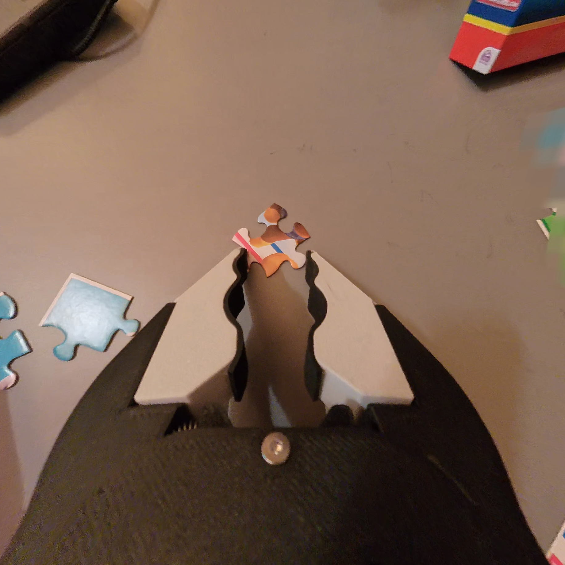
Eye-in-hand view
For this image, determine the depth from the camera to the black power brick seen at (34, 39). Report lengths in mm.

153 mm.

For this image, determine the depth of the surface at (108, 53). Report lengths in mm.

176 mm.

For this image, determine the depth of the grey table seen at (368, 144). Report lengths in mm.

175 mm.

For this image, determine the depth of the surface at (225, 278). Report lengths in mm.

109 mm.

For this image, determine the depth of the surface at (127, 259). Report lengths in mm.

148 mm.

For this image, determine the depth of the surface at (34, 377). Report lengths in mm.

132 mm.

